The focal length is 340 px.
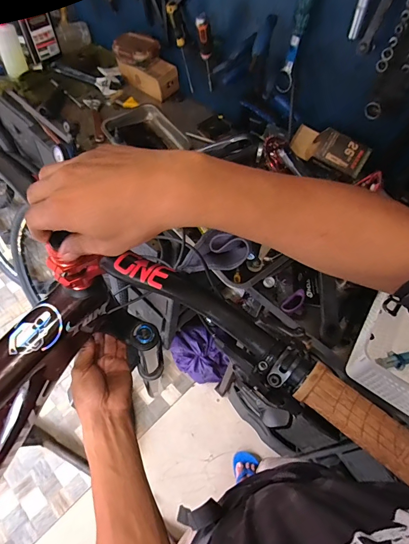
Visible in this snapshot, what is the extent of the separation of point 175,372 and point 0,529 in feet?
2.604

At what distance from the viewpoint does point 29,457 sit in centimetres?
125.6

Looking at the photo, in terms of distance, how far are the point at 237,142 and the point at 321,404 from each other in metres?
0.723

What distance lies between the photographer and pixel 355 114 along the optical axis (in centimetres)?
75.2

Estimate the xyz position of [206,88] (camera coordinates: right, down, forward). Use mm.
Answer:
(5, -565, 1033)

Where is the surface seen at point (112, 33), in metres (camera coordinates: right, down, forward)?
(-0.327, -0.846, 1.174)

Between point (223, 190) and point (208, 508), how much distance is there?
0.442 meters

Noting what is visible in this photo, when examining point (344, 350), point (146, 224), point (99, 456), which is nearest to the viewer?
point (146, 224)

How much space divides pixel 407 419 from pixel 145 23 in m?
1.232

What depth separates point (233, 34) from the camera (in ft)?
2.884

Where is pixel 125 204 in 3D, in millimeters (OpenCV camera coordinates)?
(-57, -48, 238)

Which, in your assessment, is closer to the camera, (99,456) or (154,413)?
(99,456)

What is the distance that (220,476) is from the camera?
127.0 cm

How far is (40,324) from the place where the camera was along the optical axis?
1.244ft

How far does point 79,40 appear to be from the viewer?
1.236 metres

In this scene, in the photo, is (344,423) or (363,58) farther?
(363,58)

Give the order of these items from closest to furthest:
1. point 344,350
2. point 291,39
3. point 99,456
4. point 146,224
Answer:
point 146,224, point 99,456, point 344,350, point 291,39

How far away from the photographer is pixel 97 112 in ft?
3.426

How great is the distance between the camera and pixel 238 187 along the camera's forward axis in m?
0.247

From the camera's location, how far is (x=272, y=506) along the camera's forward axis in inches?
14.80

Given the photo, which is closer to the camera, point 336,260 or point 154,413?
point 336,260

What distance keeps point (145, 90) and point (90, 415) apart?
105.1cm

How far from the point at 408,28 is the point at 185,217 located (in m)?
0.647
